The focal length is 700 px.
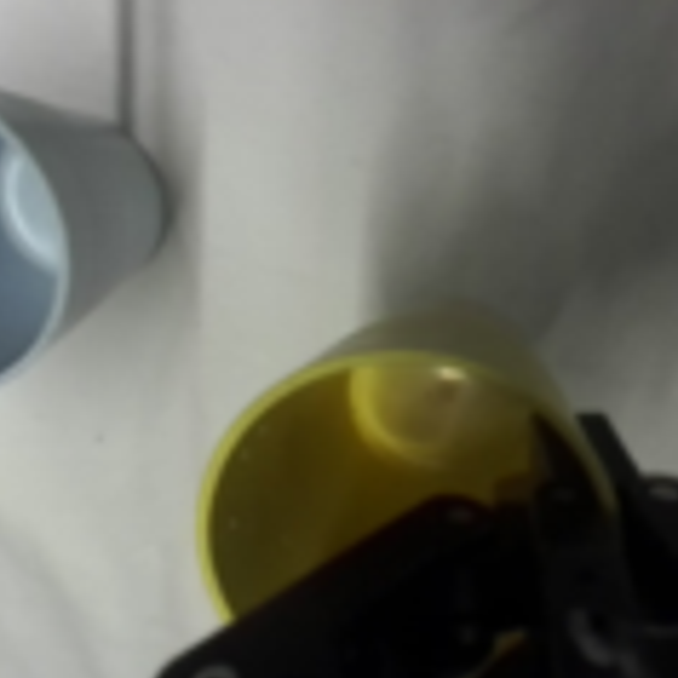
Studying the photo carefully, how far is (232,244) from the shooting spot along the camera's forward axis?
0.825ft

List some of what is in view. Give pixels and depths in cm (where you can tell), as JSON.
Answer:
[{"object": "yellow cup", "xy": [370, 462]}, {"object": "white desk", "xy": [474, 169], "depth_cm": 22.6}]

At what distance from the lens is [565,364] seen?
23.7 centimetres

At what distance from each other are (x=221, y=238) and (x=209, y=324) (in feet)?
0.105

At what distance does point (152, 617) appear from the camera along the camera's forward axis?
1.011 feet

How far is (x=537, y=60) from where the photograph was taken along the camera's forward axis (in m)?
0.212

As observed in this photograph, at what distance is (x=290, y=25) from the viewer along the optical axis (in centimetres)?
22.6

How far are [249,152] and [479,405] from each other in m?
0.115

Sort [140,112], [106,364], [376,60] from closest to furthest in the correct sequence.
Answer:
[376,60], [140,112], [106,364]

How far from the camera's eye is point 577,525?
0.097 m

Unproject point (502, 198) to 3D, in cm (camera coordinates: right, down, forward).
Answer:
(5.4, -4.7, 22.6)

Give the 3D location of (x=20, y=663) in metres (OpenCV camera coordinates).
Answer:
(-0.137, 0.143, 0.328)

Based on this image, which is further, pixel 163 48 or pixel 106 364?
pixel 106 364

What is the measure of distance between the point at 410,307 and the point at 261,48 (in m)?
0.095

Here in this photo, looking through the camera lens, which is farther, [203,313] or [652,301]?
[203,313]

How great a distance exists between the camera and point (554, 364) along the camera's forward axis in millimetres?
238

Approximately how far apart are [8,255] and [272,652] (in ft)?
0.689

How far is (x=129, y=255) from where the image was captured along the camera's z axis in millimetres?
225
